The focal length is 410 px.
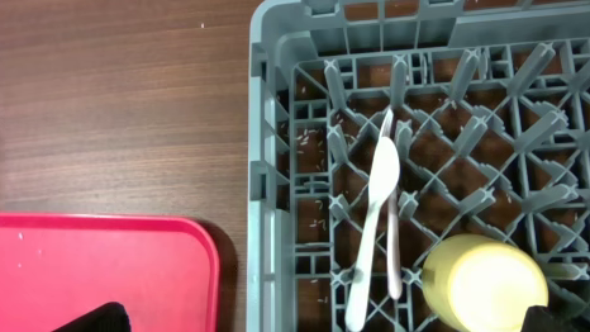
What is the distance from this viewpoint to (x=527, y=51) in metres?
0.367

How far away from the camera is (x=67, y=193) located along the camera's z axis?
17.34 inches

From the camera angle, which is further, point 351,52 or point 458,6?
point 351,52

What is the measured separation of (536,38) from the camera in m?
0.355

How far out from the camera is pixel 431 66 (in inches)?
14.86

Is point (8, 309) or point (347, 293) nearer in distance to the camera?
point (347, 293)

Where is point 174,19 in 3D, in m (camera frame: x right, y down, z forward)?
(-0.132, -0.161, 0.465)

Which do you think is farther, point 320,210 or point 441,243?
point 320,210

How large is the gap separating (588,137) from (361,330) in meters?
0.244

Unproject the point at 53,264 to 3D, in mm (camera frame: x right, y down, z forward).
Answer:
(-238, 98, 421)

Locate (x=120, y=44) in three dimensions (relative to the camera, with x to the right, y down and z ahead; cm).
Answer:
(-19.2, -13.4, 47.1)

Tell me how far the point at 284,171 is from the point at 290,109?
61mm

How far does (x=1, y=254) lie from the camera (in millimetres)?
436

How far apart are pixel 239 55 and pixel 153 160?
0.459 feet

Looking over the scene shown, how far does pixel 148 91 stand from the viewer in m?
0.449

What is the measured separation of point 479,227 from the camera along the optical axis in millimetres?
336

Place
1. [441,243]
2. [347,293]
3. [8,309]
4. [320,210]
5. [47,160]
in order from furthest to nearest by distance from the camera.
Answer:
1. [47,160]
2. [8,309]
3. [320,210]
4. [347,293]
5. [441,243]

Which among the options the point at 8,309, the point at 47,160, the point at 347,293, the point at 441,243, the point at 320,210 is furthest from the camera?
the point at 47,160

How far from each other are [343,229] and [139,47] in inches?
11.87

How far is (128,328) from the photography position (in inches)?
3.82

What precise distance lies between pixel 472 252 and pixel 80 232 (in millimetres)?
370

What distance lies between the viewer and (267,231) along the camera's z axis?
1.001 feet

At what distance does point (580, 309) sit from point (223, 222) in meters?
0.310
